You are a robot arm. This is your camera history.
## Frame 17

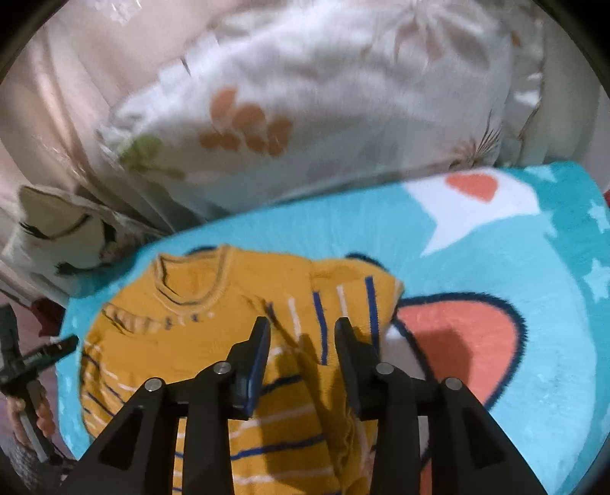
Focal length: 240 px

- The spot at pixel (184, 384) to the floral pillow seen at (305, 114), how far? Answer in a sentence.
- The 3D distance between the spot at pixel (184, 384) and the floral pillow seen at (305, 114) comes to 187 mm.
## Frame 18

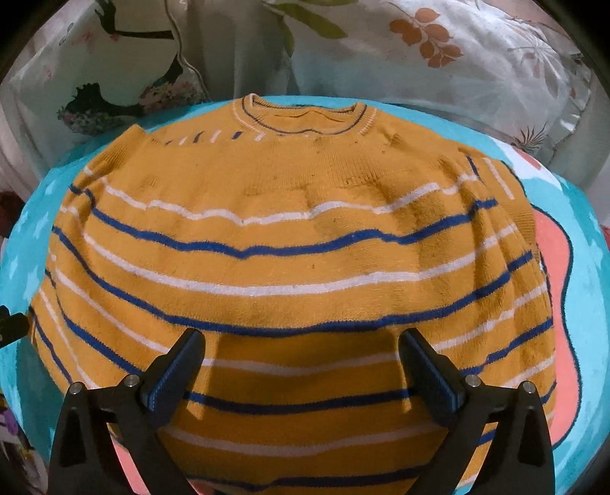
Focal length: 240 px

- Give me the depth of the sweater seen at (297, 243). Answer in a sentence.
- Along the camera's viewing axis, the sweater seen at (297, 243) is 114 mm out.
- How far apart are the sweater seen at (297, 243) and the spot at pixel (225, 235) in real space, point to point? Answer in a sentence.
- The distance from the sweater seen at (297, 243) to the spot at pixel (225, 235) is 38 mm.
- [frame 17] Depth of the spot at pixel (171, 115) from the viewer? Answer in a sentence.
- The spot at pixel (171, 115) appears at a camera distance of 153 mm.
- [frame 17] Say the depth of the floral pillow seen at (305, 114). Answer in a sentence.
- Measured from the camera, the floral pillow seen at (305, 114) is 157 mm away.
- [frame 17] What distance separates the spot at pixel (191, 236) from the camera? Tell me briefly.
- The spot at pixel (191, 236) sits 298 mm from the camera.
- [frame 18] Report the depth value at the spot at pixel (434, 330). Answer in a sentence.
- The distance between the lens and the spot at pixel (434, 330) is 95 mm.
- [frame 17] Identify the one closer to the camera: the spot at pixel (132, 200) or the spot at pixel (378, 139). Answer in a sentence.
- Comparing how far the spot at pixel (132, 200) and the spot at pixel (378, 139) are from the camera, the nearer is the spot at pixel (378, 139).
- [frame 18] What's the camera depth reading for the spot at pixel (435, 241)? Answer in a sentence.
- The spot at pixel (435, 241) lies at roughly 105 mm from the camera.
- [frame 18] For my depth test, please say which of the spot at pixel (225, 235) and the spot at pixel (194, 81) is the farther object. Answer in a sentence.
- Measured from the camera, the farther of the spot at pixel (225, 235) and the spot at pixel (194, 81) is the spot at pixel (194, 81).
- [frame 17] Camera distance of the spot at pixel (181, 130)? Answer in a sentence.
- Measured from the camera, the spot at pixel (181, 130) is 164 mm away.
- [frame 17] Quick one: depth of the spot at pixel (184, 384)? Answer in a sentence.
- Seen from the camera, the spot at pixel (184, 384) lies at a depth of 67 mm.
